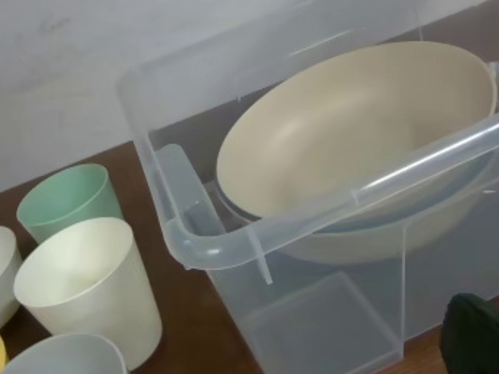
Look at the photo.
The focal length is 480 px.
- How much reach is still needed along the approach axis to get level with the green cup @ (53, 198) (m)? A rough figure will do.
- Around 0.27 m to go.
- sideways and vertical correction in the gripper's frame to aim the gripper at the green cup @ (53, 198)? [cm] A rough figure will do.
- Go 14 cm left and 14 cm down.
